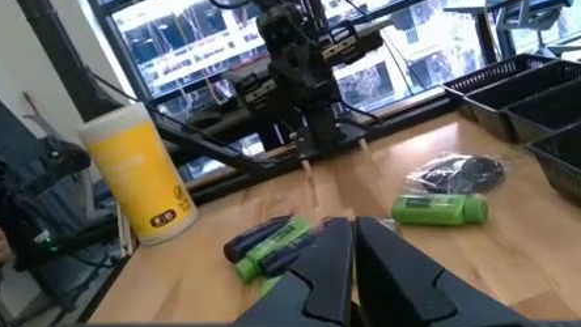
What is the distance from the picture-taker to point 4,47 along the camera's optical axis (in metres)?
3.210

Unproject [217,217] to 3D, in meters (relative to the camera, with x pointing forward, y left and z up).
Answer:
(0.695, 0.115, -0.087)

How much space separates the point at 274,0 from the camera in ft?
1.960

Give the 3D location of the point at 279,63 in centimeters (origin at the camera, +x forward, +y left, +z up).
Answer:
(58.1, 1.4, 13.7)

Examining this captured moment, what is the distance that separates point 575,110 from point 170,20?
3.322 metres

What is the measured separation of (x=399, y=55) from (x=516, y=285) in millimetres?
3409

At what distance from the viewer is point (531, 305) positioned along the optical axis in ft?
0.988

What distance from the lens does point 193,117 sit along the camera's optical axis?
3.890ft

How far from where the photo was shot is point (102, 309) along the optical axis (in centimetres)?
56.0

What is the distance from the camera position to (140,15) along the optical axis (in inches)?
132.40

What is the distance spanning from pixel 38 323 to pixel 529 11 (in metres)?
3.853

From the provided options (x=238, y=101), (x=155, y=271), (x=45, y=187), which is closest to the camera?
(x=155, y=271)

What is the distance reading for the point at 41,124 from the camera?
3.280m

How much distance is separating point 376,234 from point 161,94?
3678 millimetres

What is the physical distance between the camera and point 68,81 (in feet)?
2.330

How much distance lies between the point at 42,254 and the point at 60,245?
0.113 feet

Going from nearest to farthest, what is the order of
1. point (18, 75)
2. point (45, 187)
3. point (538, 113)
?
1. point (538, 113)
2. point (45, 187)
3. point (18, 75)

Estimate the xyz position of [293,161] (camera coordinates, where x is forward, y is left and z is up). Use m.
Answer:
(0.761, -0.007, 0.004)

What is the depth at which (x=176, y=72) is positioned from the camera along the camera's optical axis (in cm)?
351.3

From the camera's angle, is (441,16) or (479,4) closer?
(479,4)

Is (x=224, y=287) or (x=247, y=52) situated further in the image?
(x=247, y=52)

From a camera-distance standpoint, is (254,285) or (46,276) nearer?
(254,285)

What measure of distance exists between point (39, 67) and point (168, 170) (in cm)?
313.6
